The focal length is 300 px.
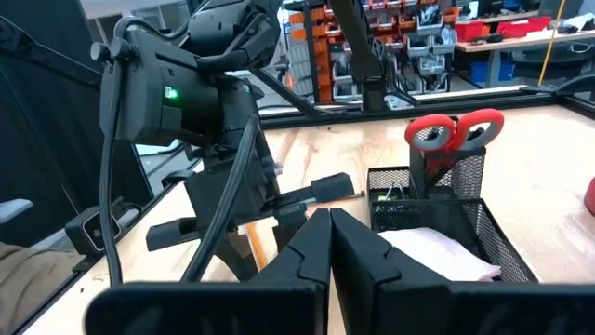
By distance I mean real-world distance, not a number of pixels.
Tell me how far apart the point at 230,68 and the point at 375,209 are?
196 millimetres

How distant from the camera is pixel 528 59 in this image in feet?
7.876

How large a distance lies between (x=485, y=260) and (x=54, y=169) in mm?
2188

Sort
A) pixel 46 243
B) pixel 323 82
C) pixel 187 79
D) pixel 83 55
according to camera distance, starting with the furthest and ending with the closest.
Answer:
1. pixel 323 82
2. pixel 46 243
3. pixel 83 55
4. pixel 187 79

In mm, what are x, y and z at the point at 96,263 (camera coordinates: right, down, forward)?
(-238, 111, 353)

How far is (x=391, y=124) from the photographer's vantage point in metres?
0.636

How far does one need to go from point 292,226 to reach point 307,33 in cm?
232.8

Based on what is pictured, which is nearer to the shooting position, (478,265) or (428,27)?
(478,265)

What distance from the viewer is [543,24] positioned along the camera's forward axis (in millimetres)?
1874

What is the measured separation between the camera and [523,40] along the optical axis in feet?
5.868

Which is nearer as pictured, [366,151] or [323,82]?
[366,151]

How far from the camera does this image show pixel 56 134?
67.11 inches

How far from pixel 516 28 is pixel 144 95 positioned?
7.860ft

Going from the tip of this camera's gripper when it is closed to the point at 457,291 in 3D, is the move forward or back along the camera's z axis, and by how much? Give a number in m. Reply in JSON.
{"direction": "back", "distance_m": 0.075}

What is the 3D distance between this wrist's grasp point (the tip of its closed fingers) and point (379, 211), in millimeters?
215

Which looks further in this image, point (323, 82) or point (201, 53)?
point (323, 82)

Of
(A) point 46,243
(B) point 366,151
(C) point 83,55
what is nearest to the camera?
(B) point 366,151

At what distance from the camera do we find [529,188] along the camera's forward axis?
0.368 m

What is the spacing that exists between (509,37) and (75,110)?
8.753 feet

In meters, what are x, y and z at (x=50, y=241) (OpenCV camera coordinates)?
(-1.527, 0.444, 1.844)

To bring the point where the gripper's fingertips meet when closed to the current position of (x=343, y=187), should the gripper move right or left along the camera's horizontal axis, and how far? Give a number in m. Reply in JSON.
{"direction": "right", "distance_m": 0.028}

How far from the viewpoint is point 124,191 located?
6.351ft

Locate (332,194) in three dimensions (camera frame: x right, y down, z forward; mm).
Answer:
(29, 21, 254)

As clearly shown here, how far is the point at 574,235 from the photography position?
28.9 cm

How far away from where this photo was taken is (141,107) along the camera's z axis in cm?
17.7

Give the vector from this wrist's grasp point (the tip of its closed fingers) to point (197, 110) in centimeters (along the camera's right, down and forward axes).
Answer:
(-7.9, -5.9, 9.7)

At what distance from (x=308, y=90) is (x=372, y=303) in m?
2.604
